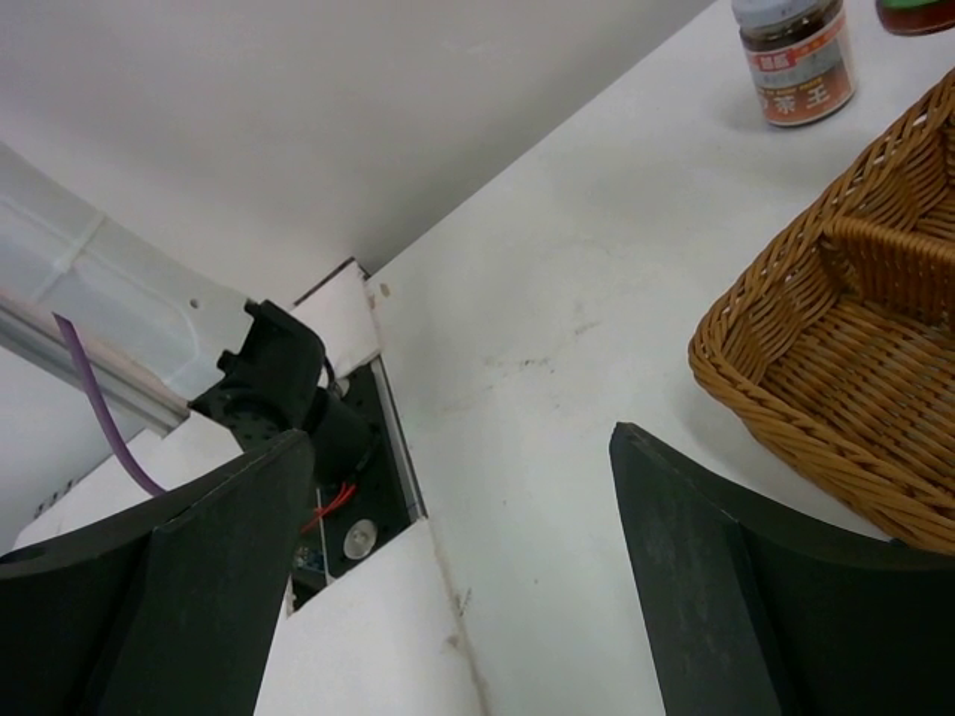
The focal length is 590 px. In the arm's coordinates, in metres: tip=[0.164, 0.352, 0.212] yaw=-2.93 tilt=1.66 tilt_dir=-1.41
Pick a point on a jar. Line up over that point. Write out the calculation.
Jar: at (794, 38)
Where the gripper would land: (694, 661)
Error right in the picture ≈ 0.180 m
Error up in the picture ≈ 0.319 m
Picture right, in the arm's axes = (cos(yaw), sin(yaw)) = (cos(-2.93), sin(-2.93)) = (-0.978, -0.210)
Picture up, in the arm's axes = (-sin(yaw), cos(yaw)) = (0.210, -0.978)
Move = error right · picture right + error up · picture up = 0.180 · (-0.978, -0.210) + 0.319 · (0.210, -0.978) = (-0.109, -0.350) m
Target = tip + move = (0.164, 0.352) + (-0.109, -0.350) = (0.055, 0.002) m
Length of the move = √((-0.109)² + (-0.350)²) = 0.367 m
Lined up to begin with (within 0.02 m)? 0.367 ≥ 0.02, so no
